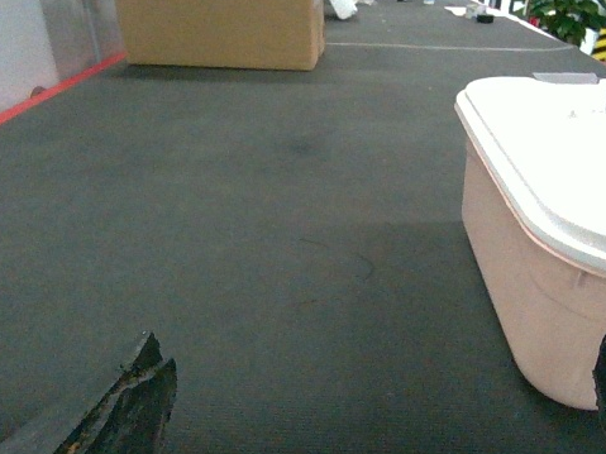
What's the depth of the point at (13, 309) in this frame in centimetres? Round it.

About 46cm.

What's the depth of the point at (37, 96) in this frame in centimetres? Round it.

About 105cm.

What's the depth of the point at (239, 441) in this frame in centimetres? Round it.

About 35cm.

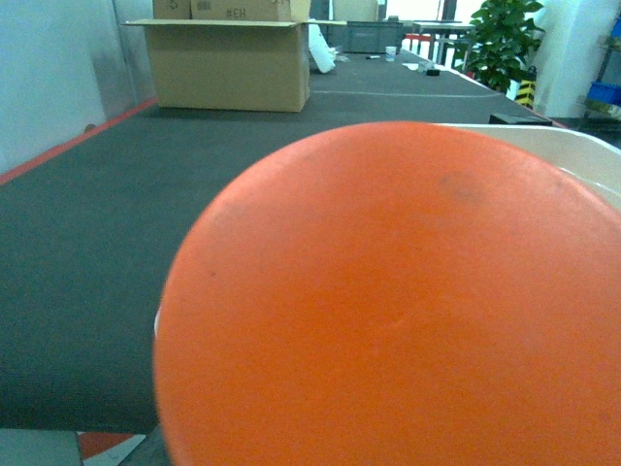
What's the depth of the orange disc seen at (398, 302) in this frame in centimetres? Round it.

About 6cm.

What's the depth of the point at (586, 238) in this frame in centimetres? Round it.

About 7cm.

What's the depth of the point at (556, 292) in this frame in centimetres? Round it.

About 6cm.

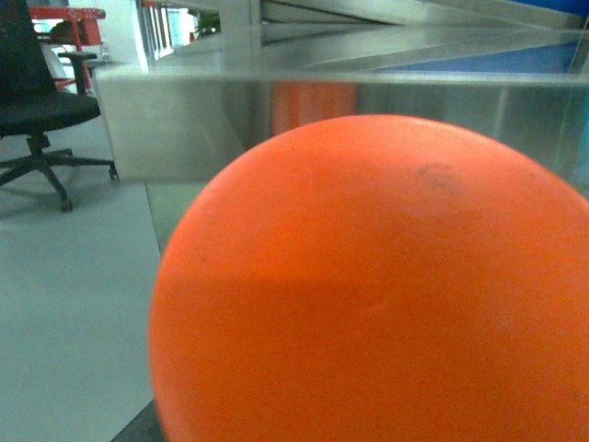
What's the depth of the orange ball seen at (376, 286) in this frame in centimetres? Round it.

About 6cm.

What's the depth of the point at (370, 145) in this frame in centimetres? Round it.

About 7cm.

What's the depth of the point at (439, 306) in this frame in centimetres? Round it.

About 6cm.

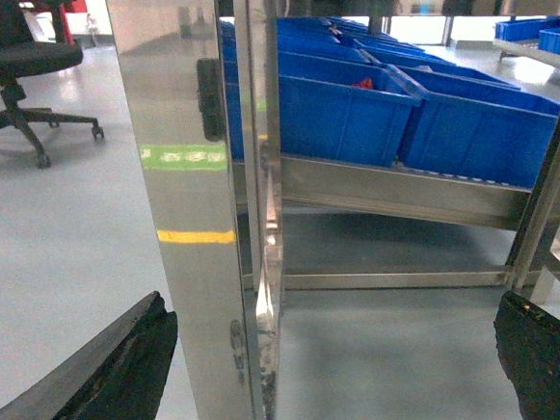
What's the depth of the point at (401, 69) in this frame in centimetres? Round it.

About 107cm.

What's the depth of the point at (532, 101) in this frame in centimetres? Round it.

About 109cm.

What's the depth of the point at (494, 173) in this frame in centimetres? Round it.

About 88cm.

